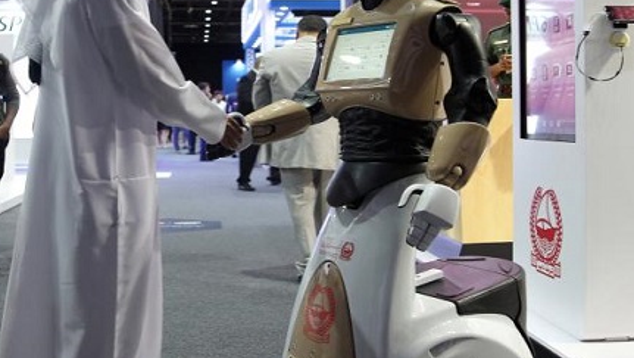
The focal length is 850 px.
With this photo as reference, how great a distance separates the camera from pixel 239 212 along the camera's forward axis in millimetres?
8916

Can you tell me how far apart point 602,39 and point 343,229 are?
4.47ft

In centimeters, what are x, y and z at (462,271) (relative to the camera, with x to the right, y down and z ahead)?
(48, 31, 292)

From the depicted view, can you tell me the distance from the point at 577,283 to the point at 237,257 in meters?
3.17

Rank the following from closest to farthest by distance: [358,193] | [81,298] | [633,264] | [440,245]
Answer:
[81,298] < [358,193] < [633,264] < [440,245]

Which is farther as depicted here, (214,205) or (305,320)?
(214,205)

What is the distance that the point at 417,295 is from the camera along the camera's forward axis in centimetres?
261

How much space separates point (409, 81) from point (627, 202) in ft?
4.13

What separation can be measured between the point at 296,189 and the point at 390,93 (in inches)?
110

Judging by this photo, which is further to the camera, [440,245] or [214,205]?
[214,205]

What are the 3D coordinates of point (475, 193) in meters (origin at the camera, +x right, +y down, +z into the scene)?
(0.99, 0.09, 5.49)

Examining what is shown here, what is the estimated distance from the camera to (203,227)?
770 cm

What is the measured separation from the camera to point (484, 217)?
552 centimetres

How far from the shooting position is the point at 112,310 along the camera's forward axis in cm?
222

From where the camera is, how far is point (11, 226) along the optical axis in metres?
7.69

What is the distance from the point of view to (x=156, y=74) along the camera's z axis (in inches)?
87.1

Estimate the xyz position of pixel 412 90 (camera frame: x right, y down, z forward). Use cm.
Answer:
(28, -26, 257)

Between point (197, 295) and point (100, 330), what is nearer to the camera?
point (100, 330)

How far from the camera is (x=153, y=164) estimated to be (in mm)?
2305

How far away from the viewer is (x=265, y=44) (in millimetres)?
14178

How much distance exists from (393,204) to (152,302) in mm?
771

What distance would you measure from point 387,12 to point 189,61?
38195mm

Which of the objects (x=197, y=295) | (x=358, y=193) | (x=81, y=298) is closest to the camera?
(x=81, y=298)
